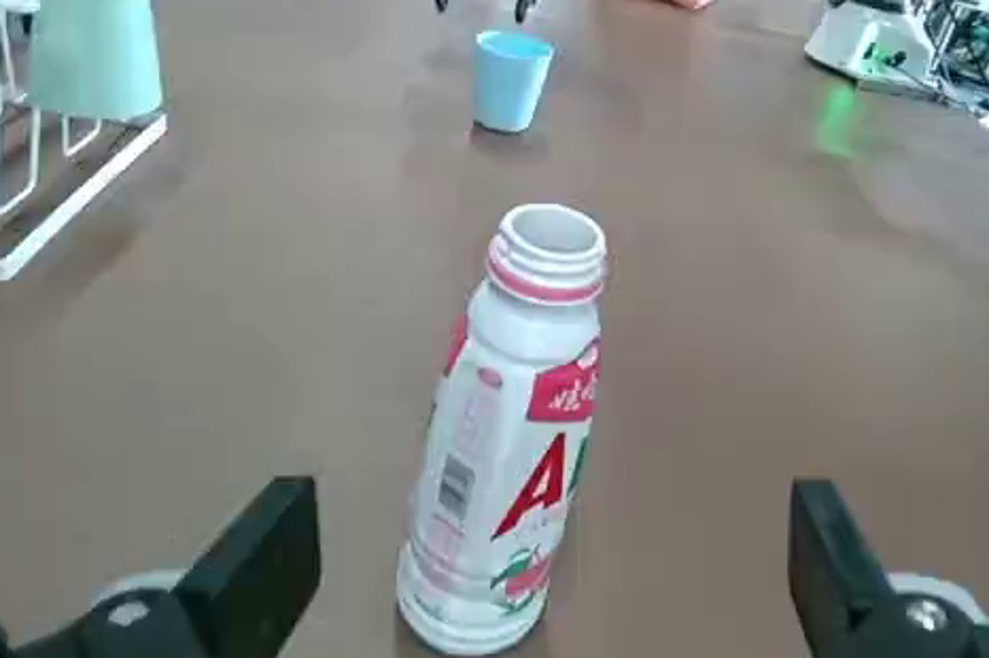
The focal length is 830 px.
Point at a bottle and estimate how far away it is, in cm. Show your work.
Position in the image: (512, 436)
Edges: (431, 411), (586, 450)
Apparent size = sqrt((586 - 431)^2 + (450 - 411)^2) = 160 px
Physical size: about 5.9 cm
Distance from the camera = focal length * physical size / apparent size = 830 * 5.9 / 160 = 30.6 cm
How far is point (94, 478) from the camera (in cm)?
38.1
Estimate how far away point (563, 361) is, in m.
0.283
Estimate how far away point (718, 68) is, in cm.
119.7
